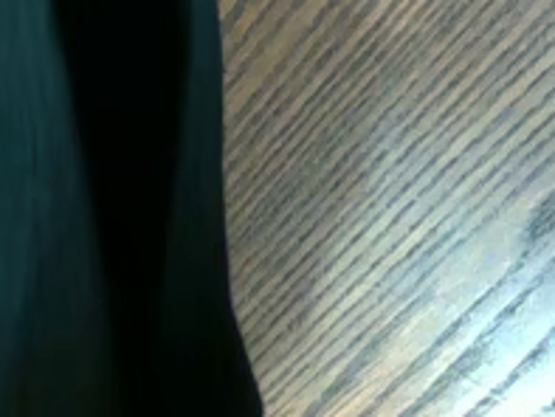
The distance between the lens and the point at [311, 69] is 18.5 cm.
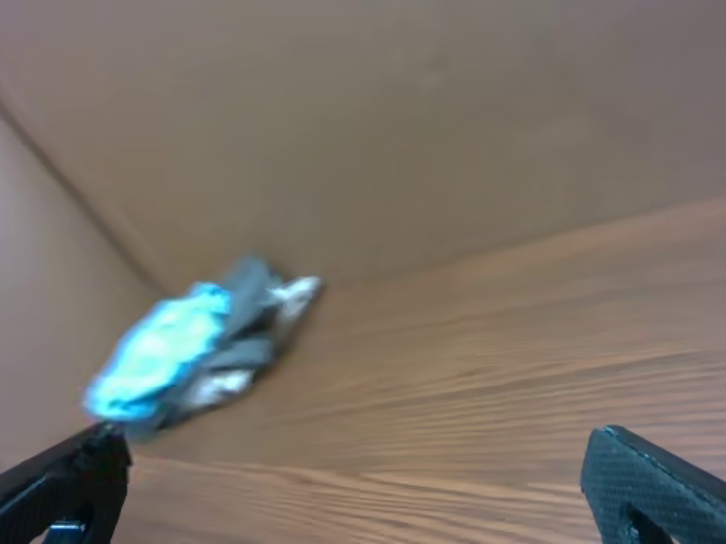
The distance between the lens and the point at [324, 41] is 59.9 cm.
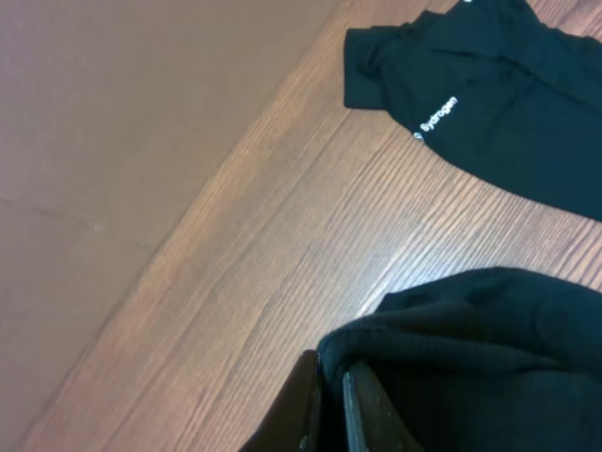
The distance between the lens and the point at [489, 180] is 50.1 cm.
